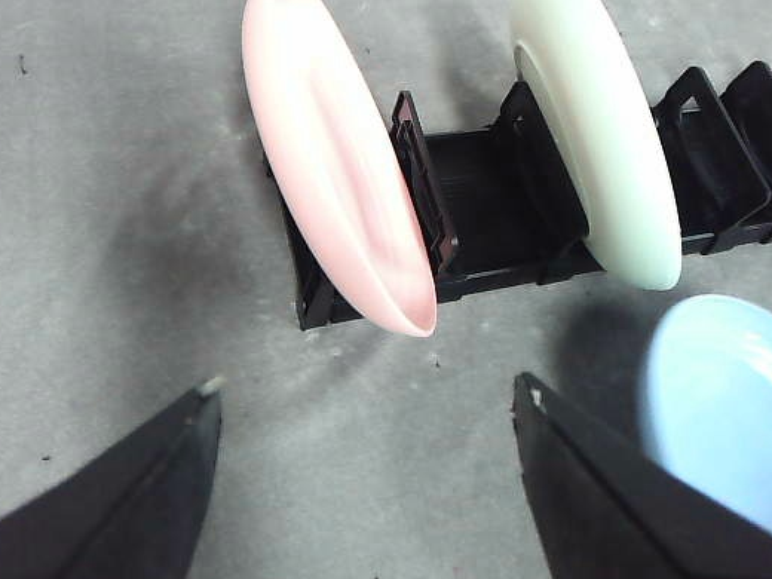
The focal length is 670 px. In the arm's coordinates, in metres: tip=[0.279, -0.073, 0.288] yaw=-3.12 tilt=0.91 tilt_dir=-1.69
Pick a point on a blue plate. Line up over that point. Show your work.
Blue plate: at (751, 414)
Spot straight below the gripper: (279, 555)
Gap right in the picture ≈ 0.282 m
Gap up in the picture ≈ 0.081 m
Picture right, in the arm's axes = (cos(yaw), sin(yaw)) = (cos(-3.12), sin(-3.12)) = (-1.000, -0.022)
Picture up, in the arm's axes = (-sin(yaw), cos(yaw)) = (0.022, -1.000)
Move = gap right × picture right + gap up × picture up = 0.282 × (-1.000, -0.022) + 0.081 × (0.022, -1.000) = (-0.280, -0.087) m
New position = tip + move = (0.279, -0.073) + (-0.280, -0.087) = (-0.001, -0.160) m
Distance to move = √((-0.280)² + (-0.087)²) = 0.293 m
Lined up to begin with (within 0.02 m)? 0.293 ≥ 0.02, so no
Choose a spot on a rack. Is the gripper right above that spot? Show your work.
Rack: at (477, 196)
Spot straight below the gripper: (279, 555)
Gap right in the picture ≈ 0.119 m
Gap up in the picture ≈ 0.221 m
Picture right, in the arm's axes = (cos(yaw), sin(yaw)) = (cos(-3.12), sin(-3.12)) = (-1.000, -0.022)
Picture up, in the arm's axes = (-sin(yaw), cos(yaw)) = (0.022, -1.000)
Move = gap right × picture right + gap up × picture up = 0.119 × (-1.000, -0.022) + 0.221 × (0.022, -1.000) = (-0.114, -0.224) m
New position = tip + move = (0.279, -0.073) + (-0.114, -0.224) = (0.165, -0.297) m
Distance to move = √((-0.114)² + (-0.224)²) = 0.251 m
Lined up (within 0.02 m)? 0.251 ≥ 0.02, so no
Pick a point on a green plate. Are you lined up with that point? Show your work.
Green plate: at (596, 118)
Spot straight below the gripper: (279, 555)
Gap right in the picture ≈ 0.122 m
Gap up in the picture ≈ 0.165 m
Picture right, in the arm's axes = (cos(yaw), sin(yaw)) = (cos(-3.12), sin(-3.12)) = (-1.000, -0.022)
Picture up, in the arm's axes = (-sin(yaw), cos(yaw)) = (0.022, -1.000)
Move = gap right × picture right + gap up × picture up = 0.122 × (-1.000, -0.022) + 0.165 × (0.022, -1.000) = (-0.118, -0.168) m
New position = tip + move = (0.279, -0.073) + (-0.118, -0.168) = (0.161, -0.241) m
Distance to move = √((-0.118)² + (-0.168)²) = 0.205 m
Lined up (within 0.02 m)? 0.205 ≥ 0.02, so no
